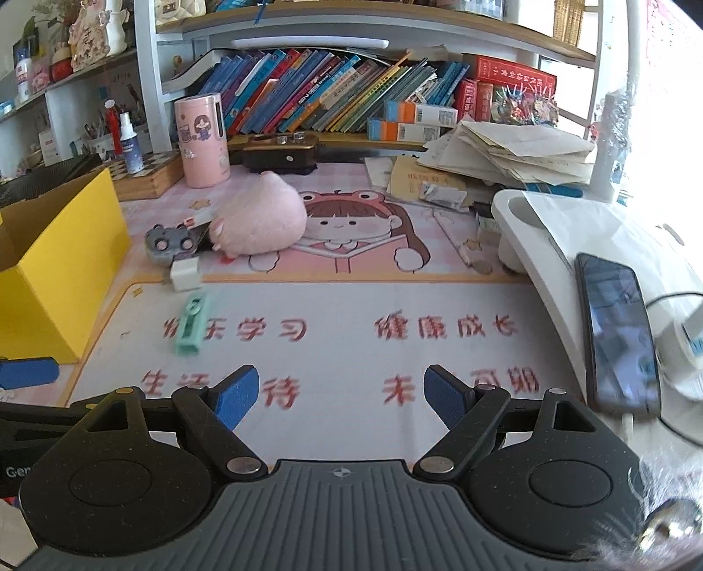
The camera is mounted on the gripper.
depth to the spot at pixel x=563, y=143 = 418 millimetres
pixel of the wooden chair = Wooden chair not found
farther of the spot at pixel x=189, y=206 and the phone = The spot at pixel x=189, y=206
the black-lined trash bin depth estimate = Not in view
spatial distance the spot at pixel x=518, y=91 to the spot at pixel x=158, y=347 = 785 millimetres
